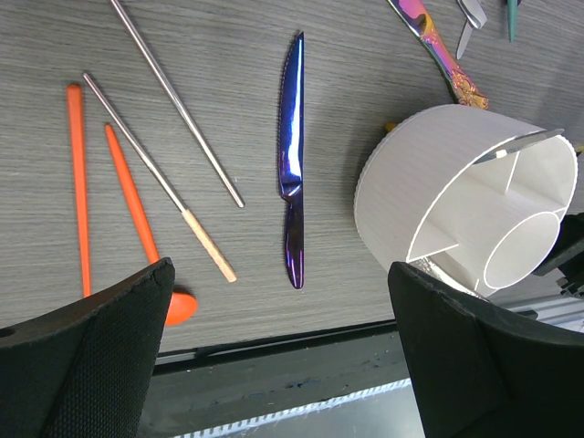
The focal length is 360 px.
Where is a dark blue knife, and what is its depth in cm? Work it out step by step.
Location: (290, 145)
Edges: (278, 161), (302, 161)
Size in the image = 302 - 278 = 24 px
Physical size ≈ 1.8 cm
Distance from the camera = focal length * physical size / size in the image = 360 * 1.8 / 24 = 27.0 cm
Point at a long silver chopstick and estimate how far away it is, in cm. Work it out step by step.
Location: (189, 218)
Edges: (85, 72), (234, 280)
Size in the image = sqrt((234 - 85)^2 + (280 - 72)^2) = 256 px
Physical size ≈ 18.2 cm
Distance from the camera = focal length * physical size / size in the image = 360 * 18.2 / 256 = 25.6 cm
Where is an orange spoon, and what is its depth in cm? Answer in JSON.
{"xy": [183, 303], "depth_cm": 29.3}
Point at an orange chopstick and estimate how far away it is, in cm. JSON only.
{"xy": [74, 90], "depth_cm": 19.5}
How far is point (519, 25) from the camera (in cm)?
28.7
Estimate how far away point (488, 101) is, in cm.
31.3
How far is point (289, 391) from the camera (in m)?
0.431
